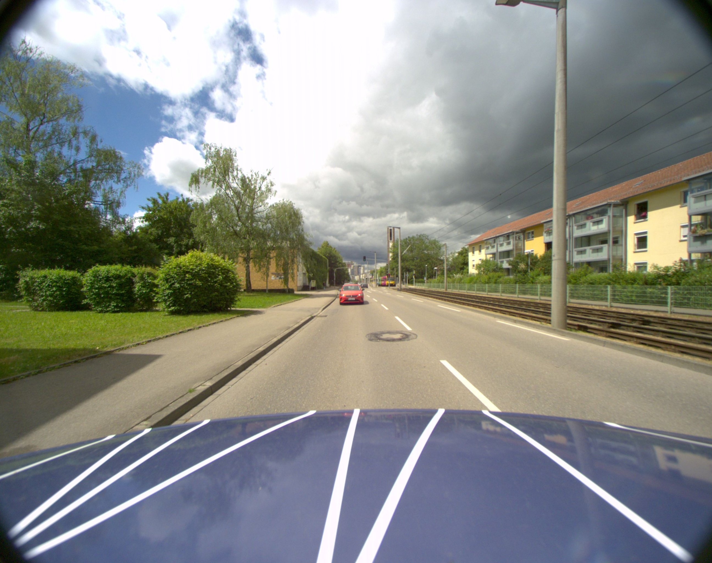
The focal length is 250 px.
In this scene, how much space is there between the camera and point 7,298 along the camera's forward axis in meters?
16.4

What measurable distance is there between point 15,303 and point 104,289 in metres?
11.8

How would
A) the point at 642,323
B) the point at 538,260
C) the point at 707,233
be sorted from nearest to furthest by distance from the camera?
the point at 642,323 → the point at 707,233 → the point at 538,260

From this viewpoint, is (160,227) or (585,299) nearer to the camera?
(585,299)

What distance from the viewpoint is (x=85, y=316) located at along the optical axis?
10.3 metres

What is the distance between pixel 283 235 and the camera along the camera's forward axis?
992 inches

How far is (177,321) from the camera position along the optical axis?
9371mm

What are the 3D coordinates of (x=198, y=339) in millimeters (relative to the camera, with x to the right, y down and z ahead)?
(-4463, 1533, 7006)

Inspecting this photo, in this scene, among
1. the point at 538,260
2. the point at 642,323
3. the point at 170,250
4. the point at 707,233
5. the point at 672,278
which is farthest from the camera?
the point at 170,250

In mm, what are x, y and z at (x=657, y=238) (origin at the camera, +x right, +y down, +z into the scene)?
(24614, -3760, 20498)

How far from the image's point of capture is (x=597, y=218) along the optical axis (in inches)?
929

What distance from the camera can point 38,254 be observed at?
16035mm

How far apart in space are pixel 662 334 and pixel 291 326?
36.2ft

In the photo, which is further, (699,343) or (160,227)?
(160,227)

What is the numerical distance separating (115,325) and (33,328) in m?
1.90

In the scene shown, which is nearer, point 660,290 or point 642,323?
point 642,323

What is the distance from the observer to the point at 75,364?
4658 millimetres

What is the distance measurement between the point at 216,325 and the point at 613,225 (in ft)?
105

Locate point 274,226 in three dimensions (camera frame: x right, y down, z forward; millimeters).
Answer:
(-7725, -5383, 23282)

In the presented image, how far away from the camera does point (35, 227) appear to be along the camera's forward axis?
49.5ft

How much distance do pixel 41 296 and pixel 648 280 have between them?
2926 cm

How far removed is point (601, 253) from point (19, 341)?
35.6 metres

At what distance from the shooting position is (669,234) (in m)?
19.7
